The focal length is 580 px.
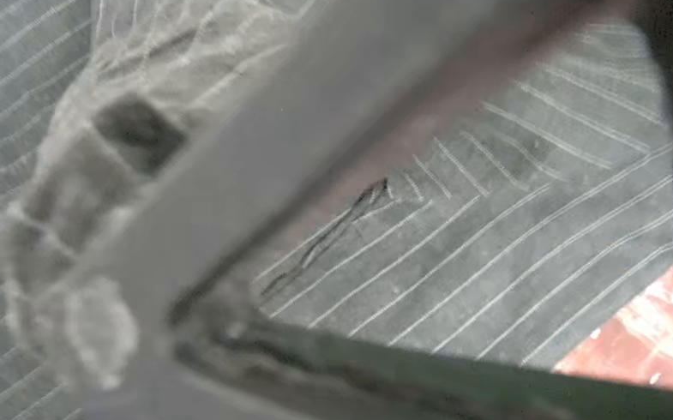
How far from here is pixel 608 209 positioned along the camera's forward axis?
254mm

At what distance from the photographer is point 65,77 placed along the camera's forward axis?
0.837 ft

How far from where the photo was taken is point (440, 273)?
23.6 cm

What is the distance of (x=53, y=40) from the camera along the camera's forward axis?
256mm

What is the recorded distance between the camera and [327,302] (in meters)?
0.230

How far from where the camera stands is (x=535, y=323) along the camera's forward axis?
0.235 metres

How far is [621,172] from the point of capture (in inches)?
10.27

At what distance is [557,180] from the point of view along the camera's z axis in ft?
0.844

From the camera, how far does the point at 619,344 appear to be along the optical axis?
0.240 meters
